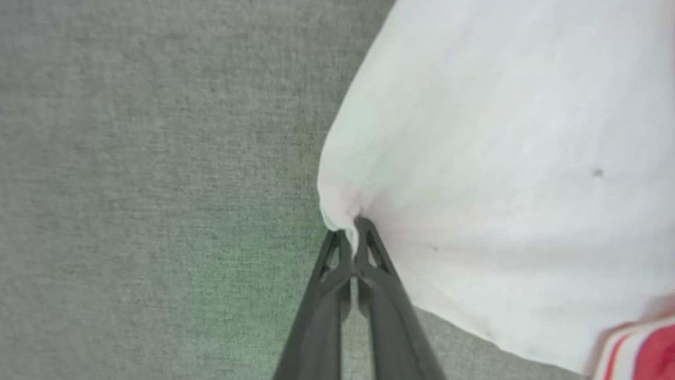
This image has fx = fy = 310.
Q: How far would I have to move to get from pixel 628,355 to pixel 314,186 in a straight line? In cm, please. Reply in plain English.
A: The straight-line distance between pixel 628,355 and pixel 314,186 is 13.9 cm.
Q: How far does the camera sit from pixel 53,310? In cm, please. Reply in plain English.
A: Pixel 53,310 is at a depth of 11.4 cm.
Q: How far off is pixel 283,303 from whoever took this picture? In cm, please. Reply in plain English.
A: The camera sees pixel 283,303 at a depth of 10.7 cm.
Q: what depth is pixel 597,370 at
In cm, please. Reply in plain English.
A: Pixel 597,370 sits 11.5 cm from the camera.
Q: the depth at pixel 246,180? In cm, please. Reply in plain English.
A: From where the picture was taken, pixel 246,180 is about 9.3 cm away.
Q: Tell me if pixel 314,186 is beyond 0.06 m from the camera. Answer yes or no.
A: Yes.
